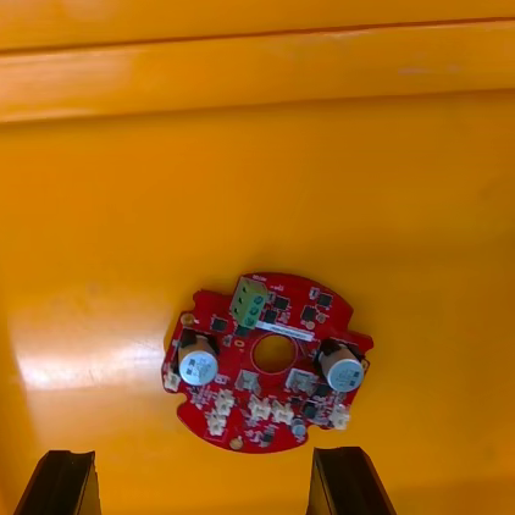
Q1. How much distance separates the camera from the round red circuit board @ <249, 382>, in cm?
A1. The round red circuit board @ <249, 382> has a depth from the camera of 21.6 cm.

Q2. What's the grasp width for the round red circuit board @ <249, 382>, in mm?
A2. To fit around the round red circuit board @ <249, 382>, the fingers should spread 83 mm.

